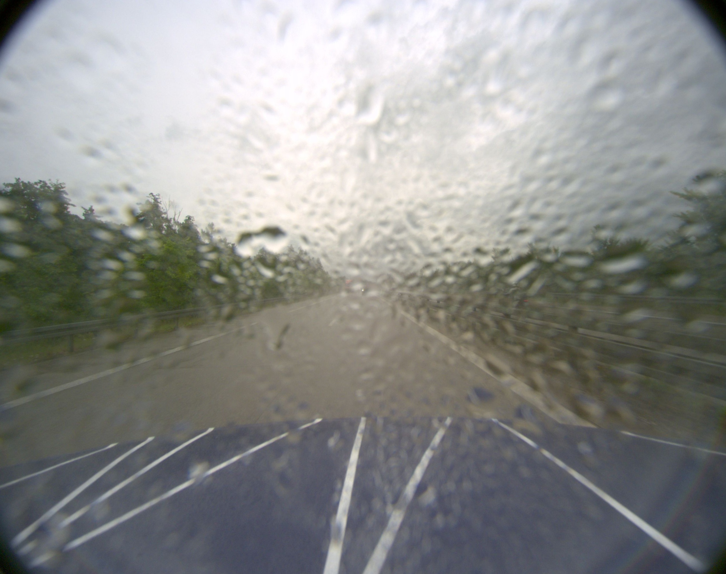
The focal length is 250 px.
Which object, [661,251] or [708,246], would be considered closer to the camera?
[708,246]

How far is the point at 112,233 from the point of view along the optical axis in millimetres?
51149

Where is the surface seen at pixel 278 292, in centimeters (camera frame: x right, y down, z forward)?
(-1110, 38, 3290)

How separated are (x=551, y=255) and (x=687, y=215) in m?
12.1

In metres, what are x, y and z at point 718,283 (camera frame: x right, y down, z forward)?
(19.36, -0.36, 13.94)

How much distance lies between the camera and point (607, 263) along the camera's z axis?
66.9ft

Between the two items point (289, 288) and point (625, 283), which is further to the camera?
point (289, 288)

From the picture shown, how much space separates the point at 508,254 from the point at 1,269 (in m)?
41.1

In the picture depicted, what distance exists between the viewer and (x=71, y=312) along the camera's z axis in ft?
33.4

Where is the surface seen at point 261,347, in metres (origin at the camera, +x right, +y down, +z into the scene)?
(-2.93, 1.65, 7.28)

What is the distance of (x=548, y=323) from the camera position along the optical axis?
9.70 metres

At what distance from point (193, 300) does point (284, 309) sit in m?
6.17

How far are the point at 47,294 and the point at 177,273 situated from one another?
6.54 meters

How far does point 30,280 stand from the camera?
8.82 meters

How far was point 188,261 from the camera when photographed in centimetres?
1538

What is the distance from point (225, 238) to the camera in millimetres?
69476

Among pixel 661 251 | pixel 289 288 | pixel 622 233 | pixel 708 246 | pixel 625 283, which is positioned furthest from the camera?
pixel 289 288

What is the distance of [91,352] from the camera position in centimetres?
765

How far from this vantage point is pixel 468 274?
4692 cm

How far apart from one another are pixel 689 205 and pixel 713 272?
391 cm

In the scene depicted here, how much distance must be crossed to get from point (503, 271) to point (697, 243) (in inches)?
797

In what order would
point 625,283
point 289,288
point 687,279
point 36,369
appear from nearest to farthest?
1. point 36,369
2. point 687,279
3. point 625,283
4. point 289,288

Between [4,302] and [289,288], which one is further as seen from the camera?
[289,288]
